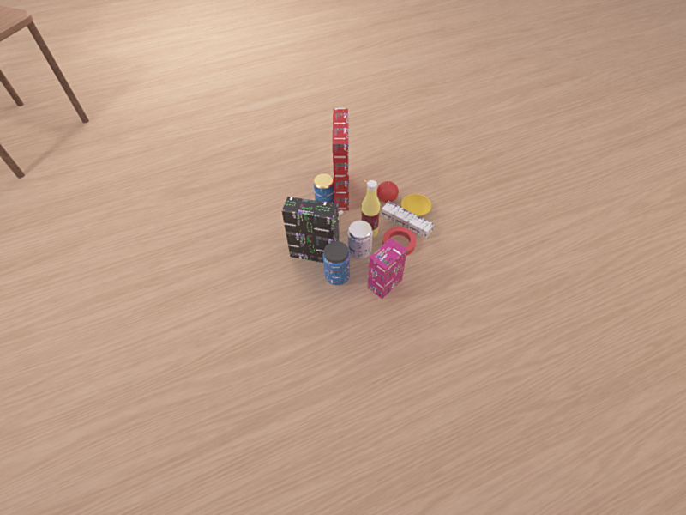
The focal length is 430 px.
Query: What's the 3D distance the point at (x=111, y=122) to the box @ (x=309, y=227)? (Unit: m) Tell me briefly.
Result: About 1.24 m, straight-line.
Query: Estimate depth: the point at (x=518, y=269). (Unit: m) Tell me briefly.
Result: Estimated at 1.43 m.
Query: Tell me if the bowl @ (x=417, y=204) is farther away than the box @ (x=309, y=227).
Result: Yep.
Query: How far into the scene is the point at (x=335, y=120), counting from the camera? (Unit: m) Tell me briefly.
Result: About 1.43 m.
